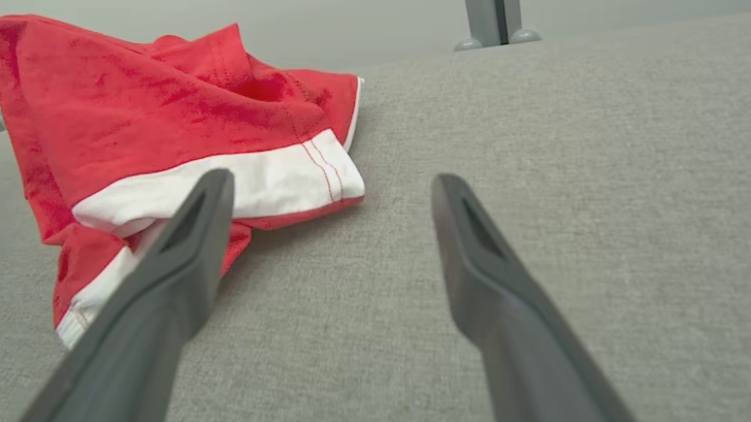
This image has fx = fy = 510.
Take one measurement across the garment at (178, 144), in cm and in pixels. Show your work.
Actual size ≈ 17.7 cm
Opposite edges: (24, 184), (358, 98)
Size in pixels = sqrt((358 - 24)^2 + (184 - 98)^2) = 345 px
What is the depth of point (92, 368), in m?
0.063
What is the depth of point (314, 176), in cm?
23.3
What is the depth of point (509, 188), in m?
0.231
